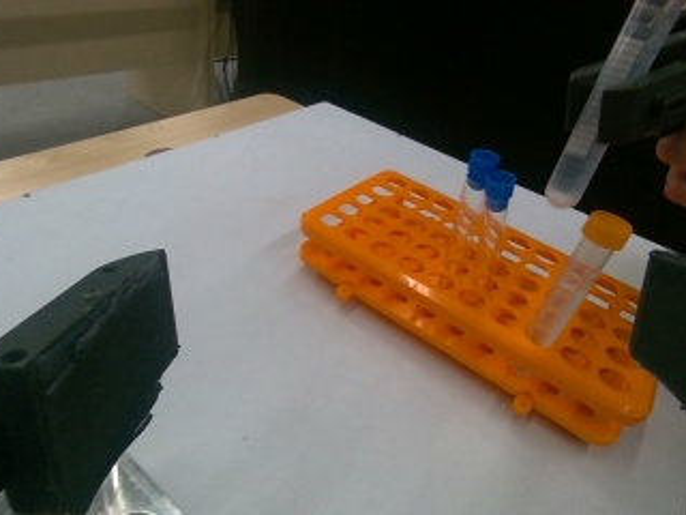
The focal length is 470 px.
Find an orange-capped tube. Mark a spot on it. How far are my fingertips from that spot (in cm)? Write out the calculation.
Where the fingertips would meet: pixel (395, 283), depth ≈ 11.2 cm
Orange-capped tube: pixel (577, 277), depth ≈ 24.2 cm
Ahead = object depth - fingertip depth = 24.2 - 11.2 = 13.0 cm
Right of the fingertips ≈ 10.8 cm
Down from the fingertips ≈ 0.5 cm
Total distance = √(ahead² + right² + down²) = √(13.0² + 10.8² + 0.5²) = 16.9 cm
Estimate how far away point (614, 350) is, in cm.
27.6
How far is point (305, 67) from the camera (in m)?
1.445
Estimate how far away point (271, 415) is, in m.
0.258
